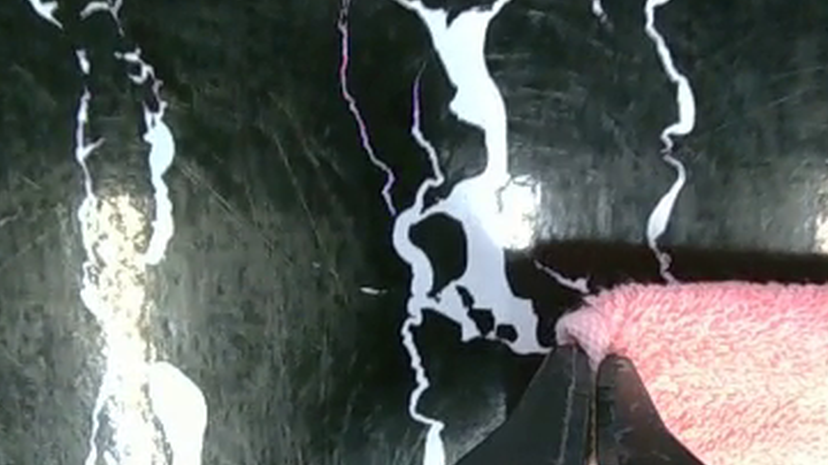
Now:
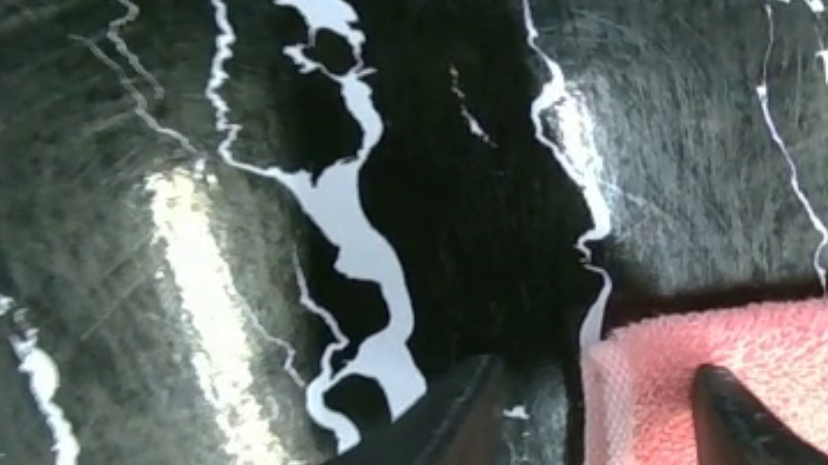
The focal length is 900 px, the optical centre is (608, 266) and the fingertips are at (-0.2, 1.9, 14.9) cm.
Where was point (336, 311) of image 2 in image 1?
[440, 149]
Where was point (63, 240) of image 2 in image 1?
[213, 25]
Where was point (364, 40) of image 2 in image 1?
out of view
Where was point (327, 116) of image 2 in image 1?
out of view
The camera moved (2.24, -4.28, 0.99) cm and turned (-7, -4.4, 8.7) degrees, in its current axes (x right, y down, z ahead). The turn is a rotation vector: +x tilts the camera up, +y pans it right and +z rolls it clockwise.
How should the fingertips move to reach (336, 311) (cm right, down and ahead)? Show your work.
In image 1: (440, 149)
Lens distortion: small
With the camera's turn undone = (440, 149) rotated by (7, 4.4, -8.7) degrees = (483, 59)
Parallax in y = 59 - 311 = -252 px
Pixels from centre = 59 - 266 = -207 px
Depth = (focal length * move down - pixels from centre * move ahead) / parallax = (900 * (-4.28) - (-207) * 0.99) / (-252) = (-3852 - (-204.93)) / (-252) = -3647.07 / (-252) = 14.5 cm
Right of the camera = (x - centre x) * depth / focal length = (336 - 608) * 14.5 / 900 = -4.4 cm
Down from the camera = (y - centre y) * depth / focal length = (311 - 266) * 14.5 / 900 = 0.7 cm
Offset = (right, down, depth) - fingertips = (-4.4, 0.7, 14.5) - (-0.2, 1.9, 14.9) = (-4.2, -1.2, -0.4) cm
Between the fingers? maybe
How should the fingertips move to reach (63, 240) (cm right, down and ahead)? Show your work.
In image 1: (213, 25)
Lens distortion: small
With the camera's turn undone = (213, 25) rotated by (7, 4.4, -8.7) degrees = (240, -28)
Parallax in y = -28 - 240 = -268 px
Pixels from centre = -28 - 266 = -294 px
Depth = (focal length * move down - pixels from centre * move ahead) / parallax = (900 * (-4.28) - (-294) * 0.99) / (-268) = (-3852 - (-291.06)) / (-268) = -3560.94 / (-268) = 13.3 cm
Right of the camera = (x - centre x) * depth / focal length = (63 - 608) * 13.3 / 900 = -8.1 cm
Down from the camera = (y - centre y) * depth / focal length = (240 - 266) * 13.3 / 900 = -0.4 cm
Offset = (right, down, depth) - fingertips = (-8.1, -0.4, 13.3) - (-0.2, 1.9, 14.9) = (-7.9, -2.3, -1.6) cm
Between the fingers? no
